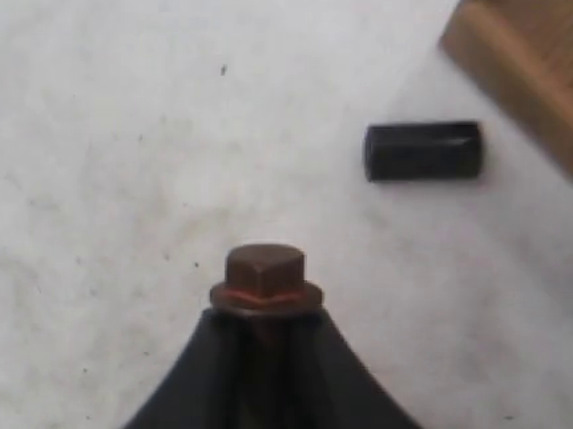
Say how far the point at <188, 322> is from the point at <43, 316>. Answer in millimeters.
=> 51 millimetres.
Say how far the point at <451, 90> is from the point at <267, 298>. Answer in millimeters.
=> 148 millimetres.
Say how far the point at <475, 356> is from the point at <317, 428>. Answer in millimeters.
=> 157 millimetres.
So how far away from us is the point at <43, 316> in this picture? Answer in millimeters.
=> 231 millimetres.
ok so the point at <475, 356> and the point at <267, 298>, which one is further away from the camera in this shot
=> The point at <475, 356>.
